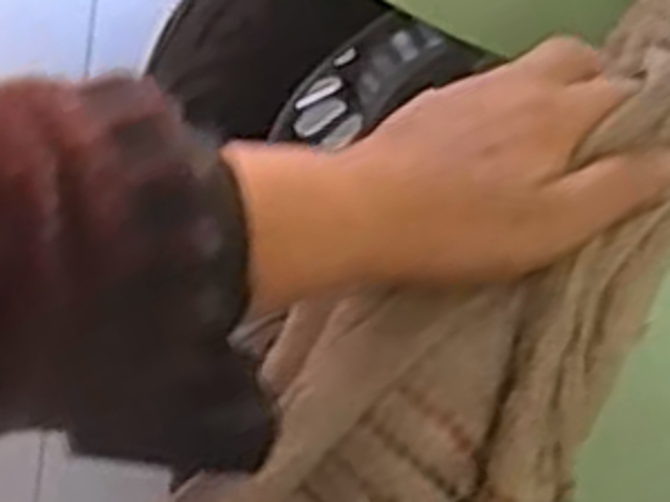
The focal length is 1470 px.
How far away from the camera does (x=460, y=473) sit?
0.521m

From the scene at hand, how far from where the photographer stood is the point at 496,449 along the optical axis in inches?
20.03

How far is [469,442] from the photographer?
1.705ft

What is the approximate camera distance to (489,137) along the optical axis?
502mm

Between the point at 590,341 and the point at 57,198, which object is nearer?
the point at 57,198

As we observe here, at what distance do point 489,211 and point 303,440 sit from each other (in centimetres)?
11.4

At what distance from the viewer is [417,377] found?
526mm

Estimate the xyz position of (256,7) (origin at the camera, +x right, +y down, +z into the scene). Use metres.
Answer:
(-0.044, -0.134, 0.817)

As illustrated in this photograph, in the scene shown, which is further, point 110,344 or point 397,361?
point 397,361

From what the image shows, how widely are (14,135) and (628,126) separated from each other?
223 mm

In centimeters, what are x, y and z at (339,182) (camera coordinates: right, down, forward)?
(0.1, -2.2, 47.3)

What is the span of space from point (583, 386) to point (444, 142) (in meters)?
0.097

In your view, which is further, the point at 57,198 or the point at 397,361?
the point at 397,361

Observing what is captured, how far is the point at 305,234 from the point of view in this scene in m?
0.461

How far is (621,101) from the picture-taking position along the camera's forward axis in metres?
0.525

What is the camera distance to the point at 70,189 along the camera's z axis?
402mm

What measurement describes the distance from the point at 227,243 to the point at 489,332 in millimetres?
129

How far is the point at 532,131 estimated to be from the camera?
1.665ft

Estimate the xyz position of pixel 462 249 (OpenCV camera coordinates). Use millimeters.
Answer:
(42, 0, 486)

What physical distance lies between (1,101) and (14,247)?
0.163 feet

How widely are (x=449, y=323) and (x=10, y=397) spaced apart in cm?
17.5
